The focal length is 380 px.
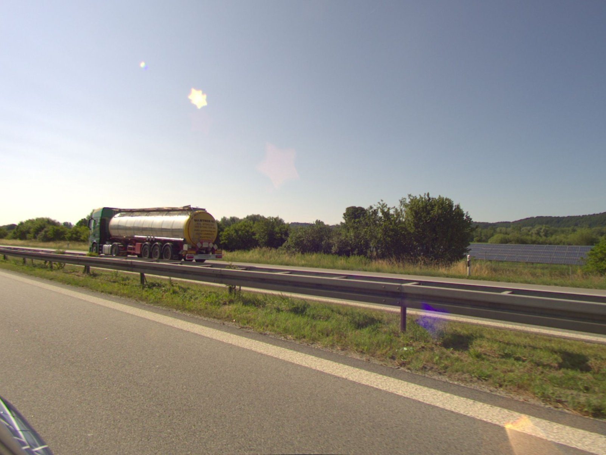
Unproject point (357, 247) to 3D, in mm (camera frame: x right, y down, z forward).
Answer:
(4492, 1596, 30958)

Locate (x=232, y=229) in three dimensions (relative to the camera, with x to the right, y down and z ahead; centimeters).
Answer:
(-389, 8, 2099)

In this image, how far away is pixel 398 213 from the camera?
29.6 m

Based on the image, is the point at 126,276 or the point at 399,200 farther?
the point at 399,200

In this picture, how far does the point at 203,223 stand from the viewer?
20452 millimetres

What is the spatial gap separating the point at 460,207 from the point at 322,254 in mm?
11313

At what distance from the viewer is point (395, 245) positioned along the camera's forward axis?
27977 mm

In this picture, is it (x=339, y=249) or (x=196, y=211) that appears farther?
(x=339, y=249)

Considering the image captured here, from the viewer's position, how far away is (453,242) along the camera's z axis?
25469mm

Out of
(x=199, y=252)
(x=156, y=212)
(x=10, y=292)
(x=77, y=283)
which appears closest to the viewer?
(x=10, y=292)

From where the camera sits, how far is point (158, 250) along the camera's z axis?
23284 mm

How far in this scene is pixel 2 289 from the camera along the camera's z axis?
33.5ft

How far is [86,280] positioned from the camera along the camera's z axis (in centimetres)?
1170

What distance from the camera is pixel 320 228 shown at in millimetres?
33865

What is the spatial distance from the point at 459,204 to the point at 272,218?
773 inches

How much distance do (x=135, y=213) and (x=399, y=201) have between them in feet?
63.0

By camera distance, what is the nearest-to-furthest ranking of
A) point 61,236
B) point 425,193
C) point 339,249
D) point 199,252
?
point 199,252 < point 425,193 < point 339,249 < point 61,236

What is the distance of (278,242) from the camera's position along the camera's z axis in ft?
127

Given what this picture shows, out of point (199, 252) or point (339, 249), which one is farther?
point (339, 249)

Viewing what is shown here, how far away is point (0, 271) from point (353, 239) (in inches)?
902

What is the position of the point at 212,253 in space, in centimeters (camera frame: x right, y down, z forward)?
(-472, 129, 1990)

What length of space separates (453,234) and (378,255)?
6516mm

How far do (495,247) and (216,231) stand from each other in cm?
3539
